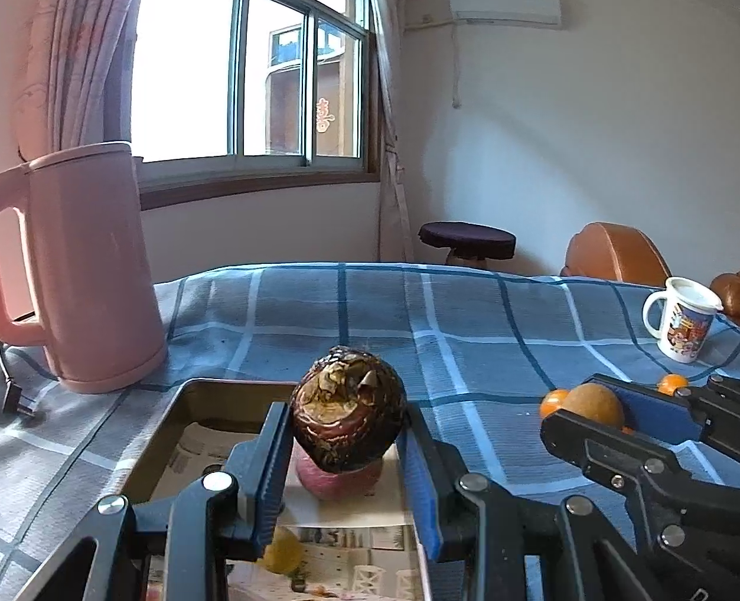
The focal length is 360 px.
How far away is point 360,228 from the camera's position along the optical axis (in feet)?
7.661

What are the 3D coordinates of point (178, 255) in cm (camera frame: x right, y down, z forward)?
(-66.1, -16.2, 113.0)

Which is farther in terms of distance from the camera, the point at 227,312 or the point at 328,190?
the point at 328,190

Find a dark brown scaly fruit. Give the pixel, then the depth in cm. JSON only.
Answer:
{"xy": [348, 410], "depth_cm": 10.1}

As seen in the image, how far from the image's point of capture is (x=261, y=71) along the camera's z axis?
140.6cm

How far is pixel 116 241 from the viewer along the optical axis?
26.8cm

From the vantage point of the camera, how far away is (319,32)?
166.9 cm

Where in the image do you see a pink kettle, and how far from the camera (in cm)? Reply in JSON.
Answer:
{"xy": [83, 265], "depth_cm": 24.4}

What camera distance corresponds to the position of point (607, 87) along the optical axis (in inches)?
70.30

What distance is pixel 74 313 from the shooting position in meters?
0.246

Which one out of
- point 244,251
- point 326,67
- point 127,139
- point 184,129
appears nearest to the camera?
point 127,139

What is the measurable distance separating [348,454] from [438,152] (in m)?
2.724

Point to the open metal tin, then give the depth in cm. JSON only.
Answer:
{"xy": [196, 402], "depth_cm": 23.5}

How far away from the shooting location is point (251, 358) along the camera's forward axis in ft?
1.122

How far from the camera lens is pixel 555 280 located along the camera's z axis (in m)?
0.477

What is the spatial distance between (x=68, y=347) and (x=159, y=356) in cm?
10.1

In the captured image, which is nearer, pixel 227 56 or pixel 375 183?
pixel 227 56

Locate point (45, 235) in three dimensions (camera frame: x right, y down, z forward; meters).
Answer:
(-0.274, -0.061, 0.213)

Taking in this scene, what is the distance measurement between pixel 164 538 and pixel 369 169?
249.4cm

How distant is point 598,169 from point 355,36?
1845 millimetres
